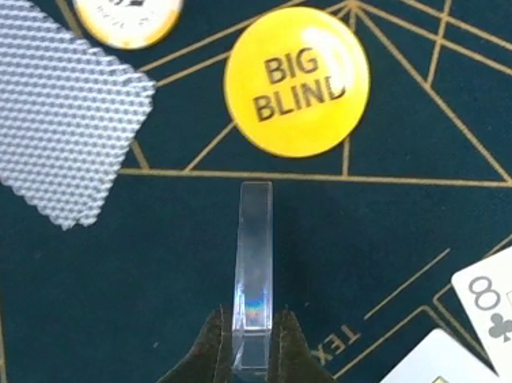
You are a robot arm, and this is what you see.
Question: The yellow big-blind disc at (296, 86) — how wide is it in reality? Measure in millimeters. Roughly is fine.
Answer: approximately 50 mm

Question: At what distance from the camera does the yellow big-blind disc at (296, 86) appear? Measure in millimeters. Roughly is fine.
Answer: approximately 186 mm

